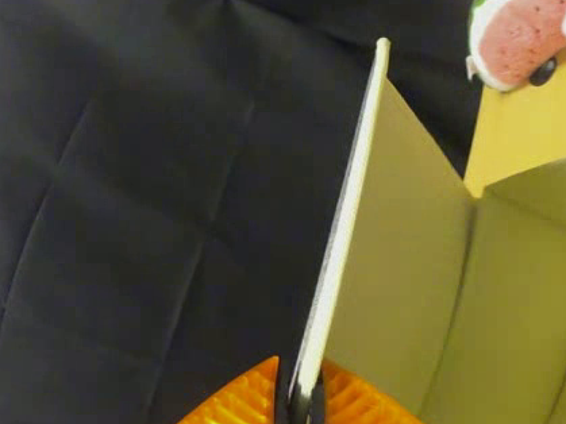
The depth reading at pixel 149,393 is 82.4 centimeters.
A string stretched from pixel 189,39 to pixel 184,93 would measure 15.8 centimeters.
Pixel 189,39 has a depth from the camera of 92.9 centimeters.
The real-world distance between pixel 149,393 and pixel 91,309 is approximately 23.1 centimeters.
